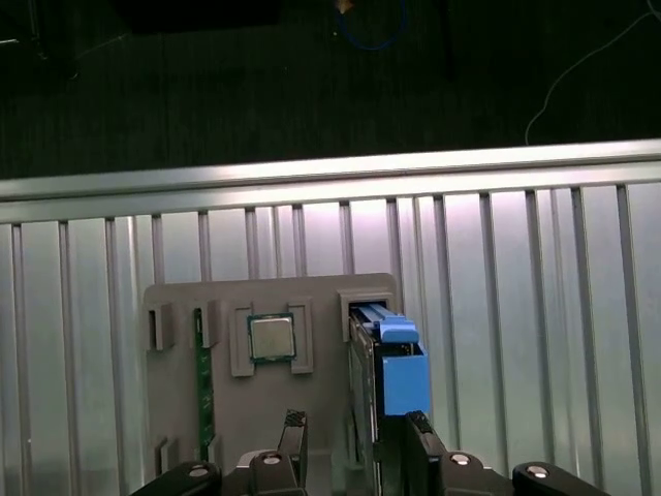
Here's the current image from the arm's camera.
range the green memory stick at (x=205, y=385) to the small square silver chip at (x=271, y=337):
6 cm
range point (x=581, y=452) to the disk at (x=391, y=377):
26 cm
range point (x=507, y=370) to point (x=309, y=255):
19 cm
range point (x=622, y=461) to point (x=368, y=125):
96 cm
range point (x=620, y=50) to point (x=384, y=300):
129 cm
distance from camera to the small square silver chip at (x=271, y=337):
32 cm
